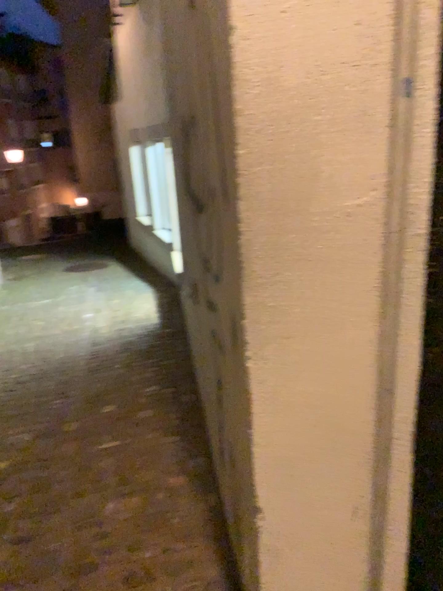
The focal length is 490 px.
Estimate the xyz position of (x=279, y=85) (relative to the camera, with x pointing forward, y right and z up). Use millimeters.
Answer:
(776, 92, 320)

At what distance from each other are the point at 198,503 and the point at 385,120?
1.56 metres

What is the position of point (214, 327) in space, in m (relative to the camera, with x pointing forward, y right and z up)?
(1.16, -0.01, -0.09)

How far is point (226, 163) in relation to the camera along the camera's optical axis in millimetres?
834

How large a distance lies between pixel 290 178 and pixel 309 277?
0.17 m

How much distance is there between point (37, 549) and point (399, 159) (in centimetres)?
173

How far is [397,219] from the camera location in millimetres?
810

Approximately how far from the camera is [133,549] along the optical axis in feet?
5.49

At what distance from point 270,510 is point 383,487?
0.77 ft

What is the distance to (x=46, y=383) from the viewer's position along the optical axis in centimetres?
321

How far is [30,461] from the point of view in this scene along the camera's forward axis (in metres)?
2.29

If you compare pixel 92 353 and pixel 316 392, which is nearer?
pixel 316 392

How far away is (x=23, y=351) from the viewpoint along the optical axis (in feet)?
12.7

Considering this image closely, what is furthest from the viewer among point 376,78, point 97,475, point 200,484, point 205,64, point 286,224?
point 97,475

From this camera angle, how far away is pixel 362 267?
843 mm

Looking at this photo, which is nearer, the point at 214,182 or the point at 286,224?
the point at 286,224

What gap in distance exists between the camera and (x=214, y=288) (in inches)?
42.4

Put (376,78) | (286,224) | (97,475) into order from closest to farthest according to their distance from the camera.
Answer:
(376,78) < (286,224) < (97,475)

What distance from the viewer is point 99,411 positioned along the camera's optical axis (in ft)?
8.98

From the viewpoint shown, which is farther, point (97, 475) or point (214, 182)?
point (97, 475)

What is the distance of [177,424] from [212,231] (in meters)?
1.66

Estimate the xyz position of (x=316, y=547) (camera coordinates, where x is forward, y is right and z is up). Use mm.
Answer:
(1036, 201, -542)

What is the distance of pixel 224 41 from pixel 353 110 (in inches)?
9.2
